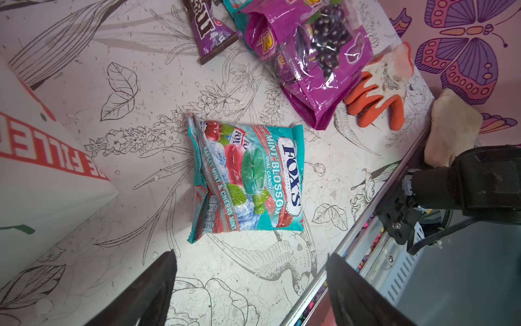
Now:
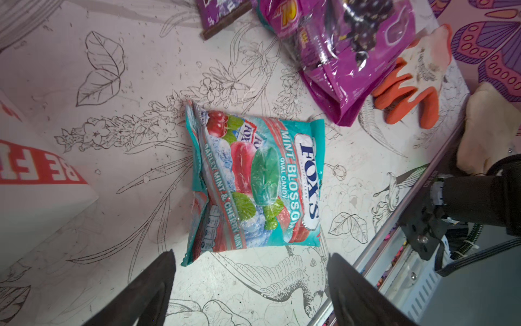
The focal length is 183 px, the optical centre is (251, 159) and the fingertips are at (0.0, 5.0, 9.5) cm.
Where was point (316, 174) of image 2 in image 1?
[297, 169]
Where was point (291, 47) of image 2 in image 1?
[271, 68]
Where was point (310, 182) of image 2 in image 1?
[291, 176]
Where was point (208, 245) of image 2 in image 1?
[209, 225]
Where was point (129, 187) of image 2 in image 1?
[142, 184]
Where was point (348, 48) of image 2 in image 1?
[317, 67]
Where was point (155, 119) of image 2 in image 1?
[163, 129]
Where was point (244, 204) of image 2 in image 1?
[236, 193]
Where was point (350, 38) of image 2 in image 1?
[318, 59]
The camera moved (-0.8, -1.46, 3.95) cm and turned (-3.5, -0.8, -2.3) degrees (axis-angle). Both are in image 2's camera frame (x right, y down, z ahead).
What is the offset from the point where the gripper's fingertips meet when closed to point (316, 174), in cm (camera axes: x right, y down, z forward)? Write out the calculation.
In image 1: (297, 169)
Lens distortion: small
Corrected for the turn = (297, 169) rotated by (3.5, 0.8, 2.3) degrees = (299, 160)
Parallax in x = 299 - 316 = -17 px
Pixels from centre = 299 - 251 = 48 px
Depth = (focal length * move right - pixels from centre * move ahead) / parallax = (183 * (-0.8) - 48 * 3.95) / (-17) = (-146.4 - 189.6) / (-17) = -336 / (-17) = 19.8 cm
Right of the camera = (x - centre x) * depth / focal length = (316 - 251) * 19.8 / 183 = 7.0 cm
Down from the camera = (y - centre y) * depth / focal length = (174 - 159) * 19.8 / 183 = 1.6 cm
From the fingertips = (right, down, depth) - fingertips = (7.0, 1.6, 19.8) - (0.0, 5.0, 9.5) = (7.0, -3.4, 10.3) cm
Between the fingers? no
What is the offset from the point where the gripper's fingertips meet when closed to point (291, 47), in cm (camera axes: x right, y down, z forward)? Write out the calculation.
In image 1: (271, 68)
Lens distortion: small
Corrected for the turn = (271, 68) rotated by (3.5, 0.8, 2.3) degrees = (278, 54)
Parallax in x = 278 - 291 = -13 px
Pixels from centre = 278 - 251 = 27 px
Depth = (focal length * move right - pixels from centre * move ahead) / parallax = (183 * (-0.8) - 27 * 3.95) / (-13) = (-146.4 - 106.65) / (-13) = -253.05 / (-13) = 19.5 cm
Right of the camera ~ 4.2 cm
Down from the camera ~ -11.2 cm
From the fingertips = (right, down, depth) - fingertips = (4.2, -11.2, 19.5) - (0.0, 5.0, 9.5) = (4.2, -16.2, 10.0) cm
Between the fingers? no
